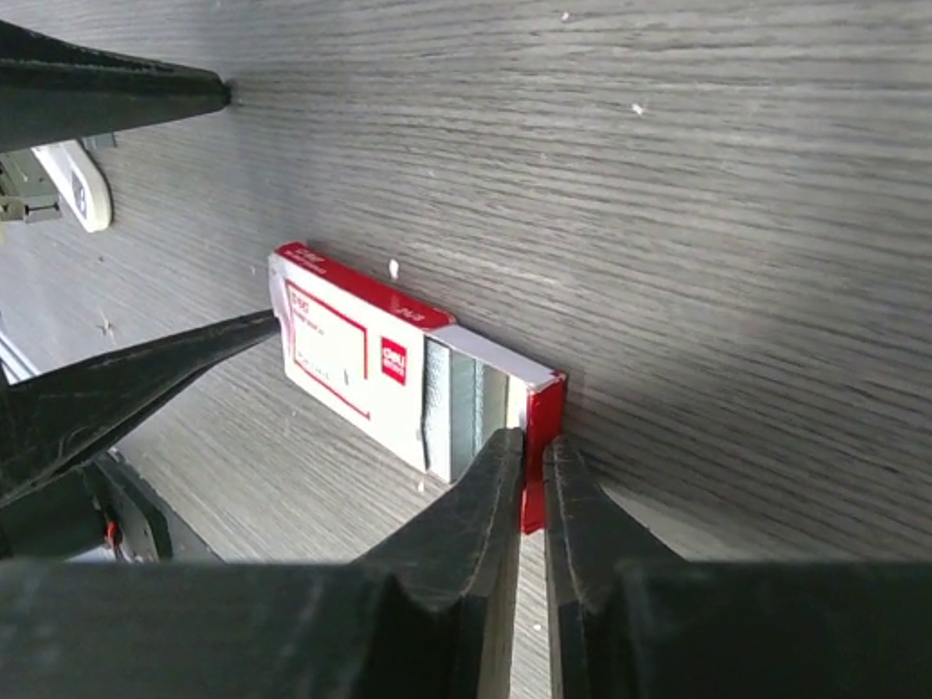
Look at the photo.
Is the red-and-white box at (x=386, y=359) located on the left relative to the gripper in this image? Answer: Yes
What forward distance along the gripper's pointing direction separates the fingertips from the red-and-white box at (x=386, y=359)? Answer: 26 mm
